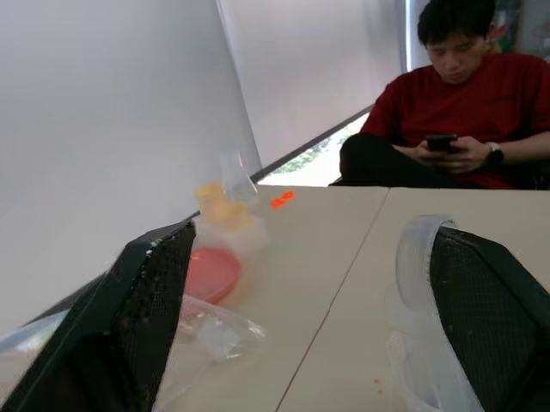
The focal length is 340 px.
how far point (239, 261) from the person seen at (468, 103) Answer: Estimated: 898 millimeters.
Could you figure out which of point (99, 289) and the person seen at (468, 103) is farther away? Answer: The person seen at (468, 103), by depth.
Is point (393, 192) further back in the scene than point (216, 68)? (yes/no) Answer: no
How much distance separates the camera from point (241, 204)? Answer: Close to 591 millimeters.
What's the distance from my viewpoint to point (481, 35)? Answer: Point (481, 35) sits about 936 millimeters away.
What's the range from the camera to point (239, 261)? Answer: 551 millimeters from the camera.
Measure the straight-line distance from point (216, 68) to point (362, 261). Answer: About 699 millimeters, straight-line.
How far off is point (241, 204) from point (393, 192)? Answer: It's about 329 millimeters.
